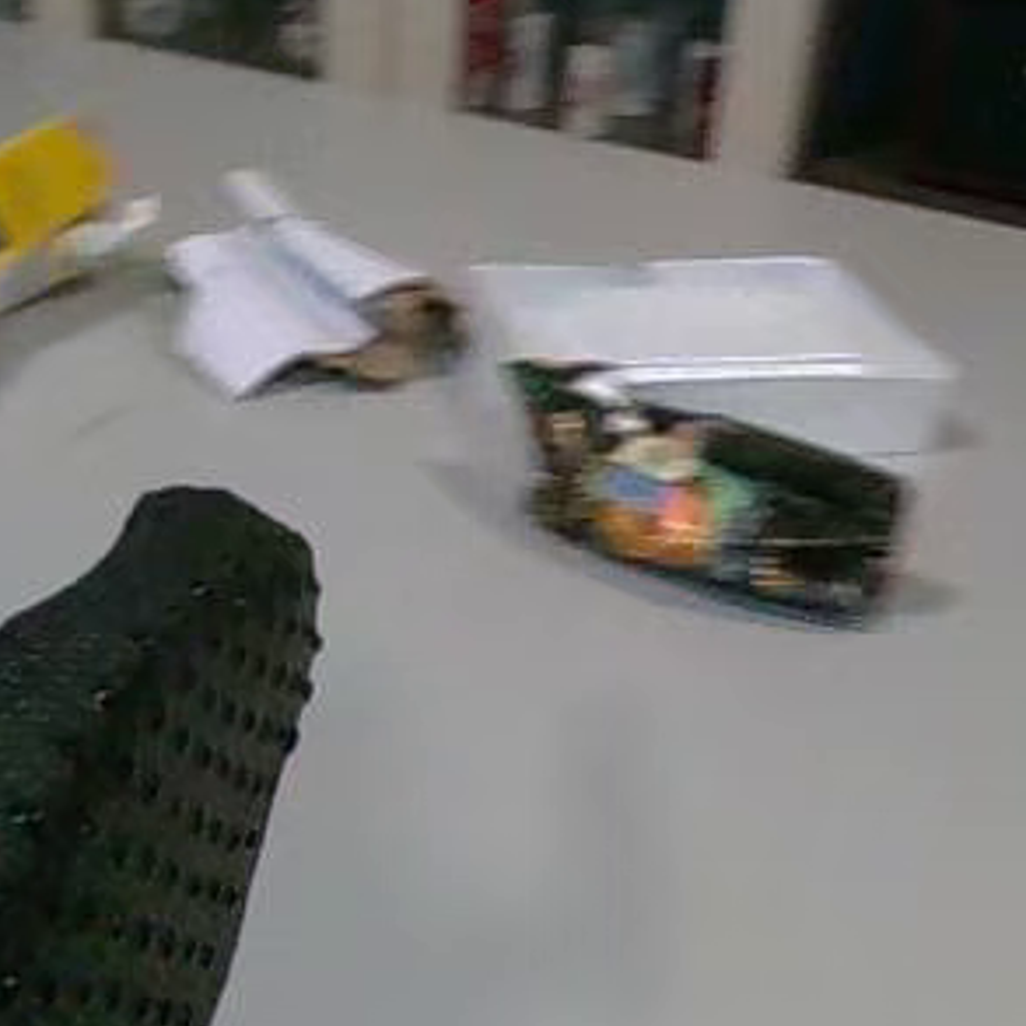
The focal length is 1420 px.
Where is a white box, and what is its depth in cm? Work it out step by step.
Pixel: (782, 344)
Opposite edges: (471, 287), (952, 380)
Apparent size = sqrt((952 - 471)**2 + (380 - 287)**2) = 490 px
Real size ~ 16.3 cm
Distance = focal length * real size / apparent size = 1420 * 16.3 / 490 = 47.2 cm
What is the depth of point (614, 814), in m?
0.30
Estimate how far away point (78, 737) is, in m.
0.07
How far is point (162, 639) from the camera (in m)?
0.07
